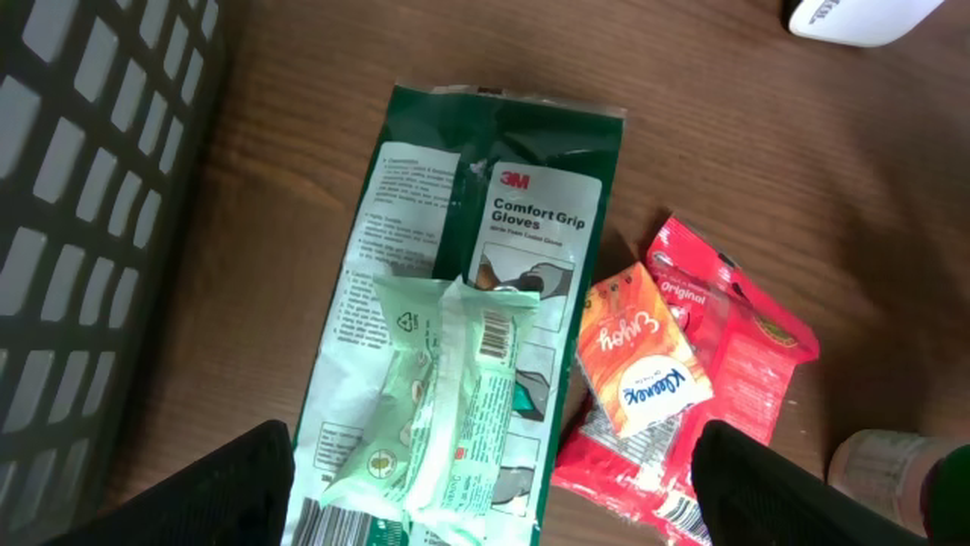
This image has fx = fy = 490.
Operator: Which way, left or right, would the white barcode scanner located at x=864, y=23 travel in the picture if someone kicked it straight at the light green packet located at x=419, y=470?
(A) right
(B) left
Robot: (B) left
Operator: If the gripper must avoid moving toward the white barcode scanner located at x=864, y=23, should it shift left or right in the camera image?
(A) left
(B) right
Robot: (A) left
